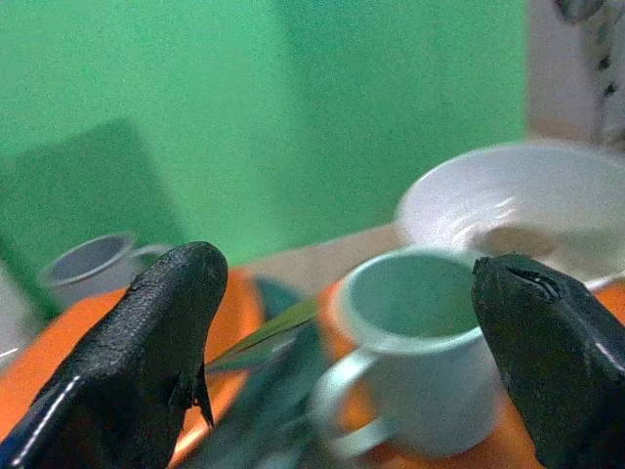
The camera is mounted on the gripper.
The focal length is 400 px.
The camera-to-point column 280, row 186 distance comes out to 0.409 m.
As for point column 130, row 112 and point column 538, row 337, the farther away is point column 130, row 112.
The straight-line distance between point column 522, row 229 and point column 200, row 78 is 0.306 m.
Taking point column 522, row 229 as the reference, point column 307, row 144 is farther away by 0.070 m.
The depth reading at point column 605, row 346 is 0.062 m.
